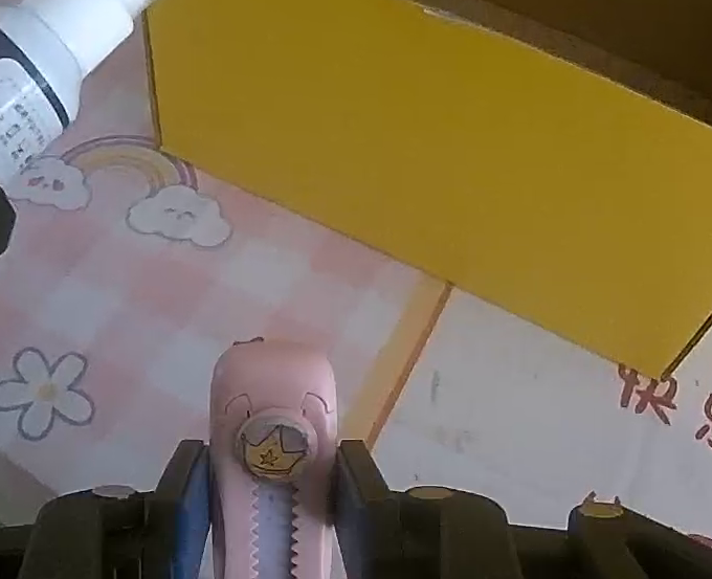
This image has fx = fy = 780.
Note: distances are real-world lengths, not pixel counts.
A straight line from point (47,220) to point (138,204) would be 40 mm long.
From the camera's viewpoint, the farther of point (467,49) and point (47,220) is point (47,220).
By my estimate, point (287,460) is 131 mm from the camera.
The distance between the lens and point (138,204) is 322 mm.
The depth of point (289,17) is 251 mm.
